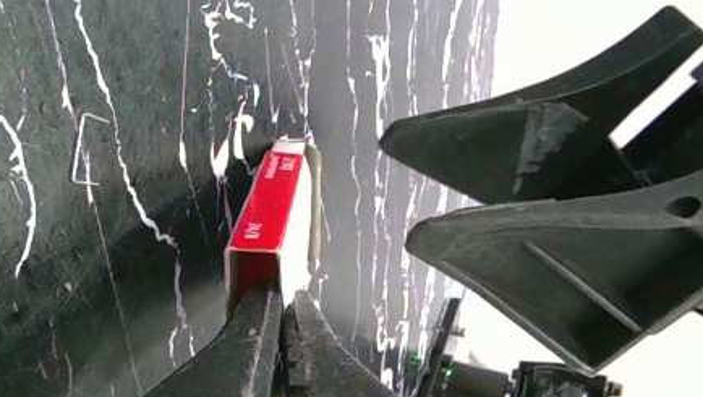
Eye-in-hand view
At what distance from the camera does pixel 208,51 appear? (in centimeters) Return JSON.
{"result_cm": 16.1}
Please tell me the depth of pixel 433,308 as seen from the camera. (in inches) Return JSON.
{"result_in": 22.5}
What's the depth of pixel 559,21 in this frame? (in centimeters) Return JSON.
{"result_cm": 71.8}
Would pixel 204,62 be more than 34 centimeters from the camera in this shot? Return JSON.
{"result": false}
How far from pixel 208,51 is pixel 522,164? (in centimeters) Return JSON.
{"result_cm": 16.1}
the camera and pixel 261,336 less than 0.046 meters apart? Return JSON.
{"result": false}
